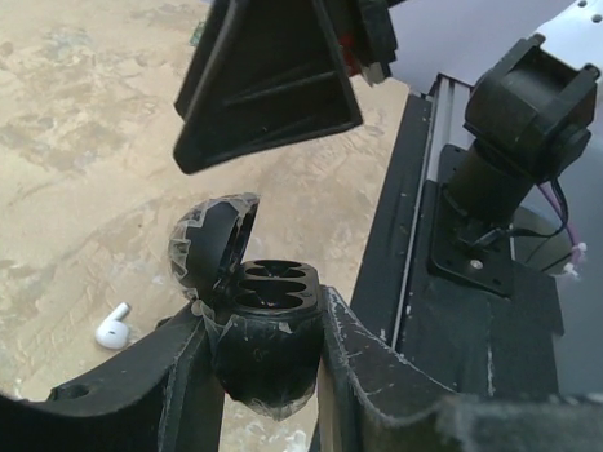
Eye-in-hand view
Operator: depth from camera for the point at (291, 384)
Answer in a sentence.
Robot: Looking through the camera, the point at (291, 384) is about 4.2 inches away.
Operator: Compare the depth of the lid at (217, 240) and the point at (580, 324); which is closer to the camera? Answer in a sentence.
Robot: Of the lid at (217, 240) and the point at (580, 324), the lower depth value goes to the lid at (217, 240).
Operator: The point at (514, 147) vs the point at (71, 350): is the first one nearer the camera? (yes/no)
Robot: No
Operator: Give me the range from the camera to the point at (26, 266). Tell me briefly.
Robot: The point at (26, 266) sits 11.8 inches from the camera.
Operator: Between the point at (593, 193) and the black charging case at (267, 359), which is at greater depth? Answer in a sentence.
Robot: Out of the point at (593, 193) and the black charging case at (267, 359), the one further from the camera is the point at (593, 193).
Operator: Checking: how far is the point at (230, 116) from my camera right now? Answer in a sentence.
Robot: Looking through the camera, the point at (230, 116) is about 7.9 inches away.
Operator: Say how far the point at (230, 116) is from the lid at (217, 240). Answer in a sentence.
Robot: The distance from the point at (230, 116) to the lid at (217, 240) is 4.2 inches.
